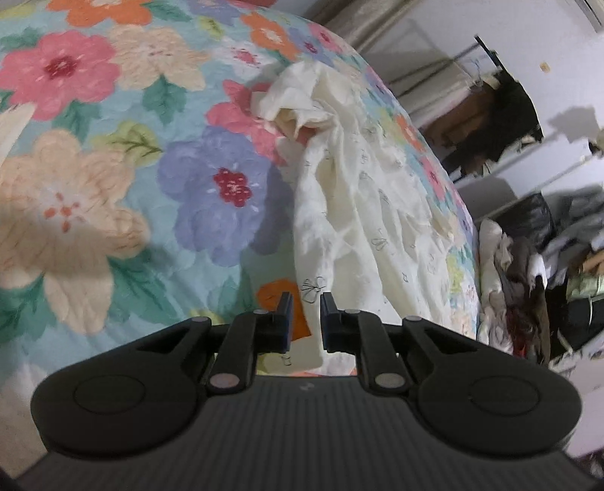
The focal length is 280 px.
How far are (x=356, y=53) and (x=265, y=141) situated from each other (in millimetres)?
871

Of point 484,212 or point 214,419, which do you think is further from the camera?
point 484,212

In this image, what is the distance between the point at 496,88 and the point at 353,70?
2.628 feet

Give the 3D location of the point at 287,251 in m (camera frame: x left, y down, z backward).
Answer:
(0.019, 0.013, -0.301)

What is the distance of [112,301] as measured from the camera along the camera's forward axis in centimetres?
16.7

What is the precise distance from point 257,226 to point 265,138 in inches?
5.12

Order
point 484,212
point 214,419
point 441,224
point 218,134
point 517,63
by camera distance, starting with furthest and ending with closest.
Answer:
1. point 484,212
2. point 517,63
3. point 441,224
4. point 218,134
5. point 214,419

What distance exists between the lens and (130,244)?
7.55 inches

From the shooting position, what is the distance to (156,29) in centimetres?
28.1

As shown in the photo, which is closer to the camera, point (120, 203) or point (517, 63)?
point (120, 203)

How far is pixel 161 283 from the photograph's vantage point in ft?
0.655

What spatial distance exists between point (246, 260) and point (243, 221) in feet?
0.129

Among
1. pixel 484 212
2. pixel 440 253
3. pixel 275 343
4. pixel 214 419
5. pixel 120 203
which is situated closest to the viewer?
pixel 214 419

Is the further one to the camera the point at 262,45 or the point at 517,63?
the point at 517,63

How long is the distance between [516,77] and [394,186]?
1.428 metres

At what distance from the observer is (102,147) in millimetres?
198

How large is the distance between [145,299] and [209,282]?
0.059 metres

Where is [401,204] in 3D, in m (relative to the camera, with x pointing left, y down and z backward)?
(-0.182, -0.066, -0.523)

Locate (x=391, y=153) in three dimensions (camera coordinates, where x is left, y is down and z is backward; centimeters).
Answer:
(-16.8, -16.9, -52.7)

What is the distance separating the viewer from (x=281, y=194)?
1.071ft

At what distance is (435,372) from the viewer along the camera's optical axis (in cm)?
6.0

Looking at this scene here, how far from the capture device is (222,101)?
0.323 m

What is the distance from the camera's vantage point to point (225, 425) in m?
0.046
